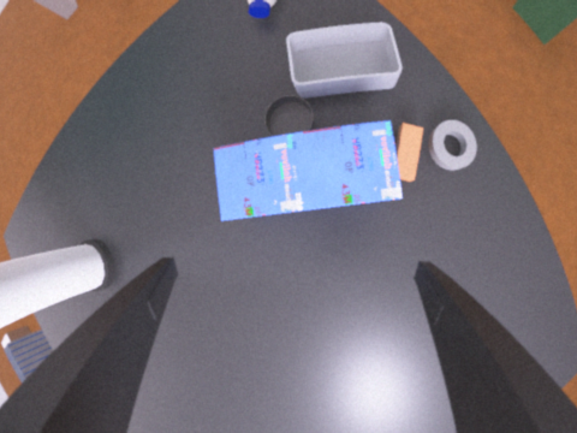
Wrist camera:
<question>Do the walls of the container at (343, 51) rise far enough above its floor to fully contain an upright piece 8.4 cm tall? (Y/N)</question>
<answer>N</answer>
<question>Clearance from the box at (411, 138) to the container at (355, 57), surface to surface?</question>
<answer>5.4 cm</answer>
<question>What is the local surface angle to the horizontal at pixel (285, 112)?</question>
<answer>1°</answer>
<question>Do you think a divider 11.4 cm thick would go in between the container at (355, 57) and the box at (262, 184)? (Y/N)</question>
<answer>N</answer>
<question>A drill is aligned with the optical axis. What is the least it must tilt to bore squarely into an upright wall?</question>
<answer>79°</answer>
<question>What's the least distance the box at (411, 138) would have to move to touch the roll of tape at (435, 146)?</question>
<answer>1.6 cm</answer>
